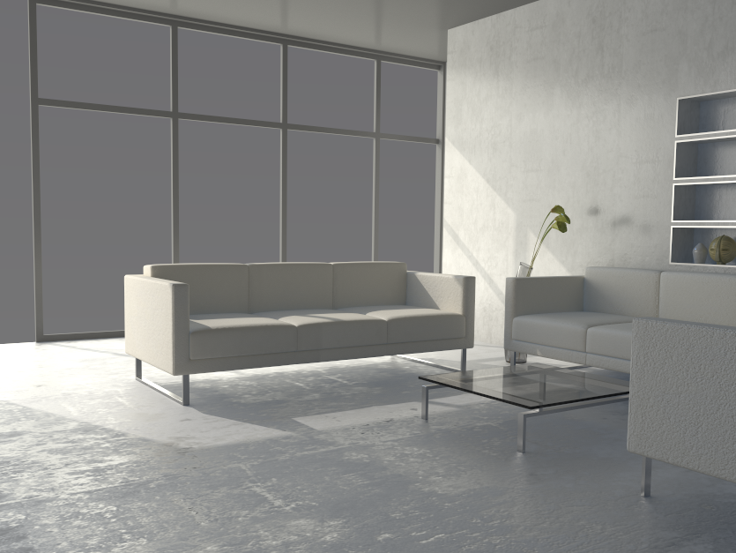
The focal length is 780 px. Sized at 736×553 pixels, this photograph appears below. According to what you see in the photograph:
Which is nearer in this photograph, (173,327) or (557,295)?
(173,327)

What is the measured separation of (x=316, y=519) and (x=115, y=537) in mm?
563

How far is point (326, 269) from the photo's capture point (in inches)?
191

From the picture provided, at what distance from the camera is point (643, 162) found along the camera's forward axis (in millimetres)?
4816

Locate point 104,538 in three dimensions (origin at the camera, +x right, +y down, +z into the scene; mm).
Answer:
(-725, 721, 2159)

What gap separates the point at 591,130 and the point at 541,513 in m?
3.40

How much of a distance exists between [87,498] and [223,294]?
82.5 inches

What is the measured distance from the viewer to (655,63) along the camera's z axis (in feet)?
15.5

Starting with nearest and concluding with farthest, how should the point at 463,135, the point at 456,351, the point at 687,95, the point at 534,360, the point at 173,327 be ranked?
the point at 173,327 < the point at 687,95 < the point at 534,360 < the point at 456,351 < the point at 463,135

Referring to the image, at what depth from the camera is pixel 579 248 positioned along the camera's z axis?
5262 millimetres

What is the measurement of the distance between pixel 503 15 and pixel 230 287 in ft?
9.88

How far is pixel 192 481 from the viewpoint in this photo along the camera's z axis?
266 centimetres

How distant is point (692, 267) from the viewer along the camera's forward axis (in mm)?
4537

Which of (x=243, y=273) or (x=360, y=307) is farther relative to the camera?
(x=360, y=307)

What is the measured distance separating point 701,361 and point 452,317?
7.96 ft

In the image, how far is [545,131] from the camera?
5.51 metres

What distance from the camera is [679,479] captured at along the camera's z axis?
271cm

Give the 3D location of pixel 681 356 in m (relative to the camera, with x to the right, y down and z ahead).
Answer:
(0.94, 0.24, 2.32)

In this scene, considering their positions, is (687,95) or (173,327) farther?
(687,95)

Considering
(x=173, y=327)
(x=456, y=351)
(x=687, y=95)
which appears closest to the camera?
(x=173, y=327)

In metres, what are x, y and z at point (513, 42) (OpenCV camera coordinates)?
(1.07, -1.72, 5.77)

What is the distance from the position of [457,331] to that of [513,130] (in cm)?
188

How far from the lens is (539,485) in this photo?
2.63 metres
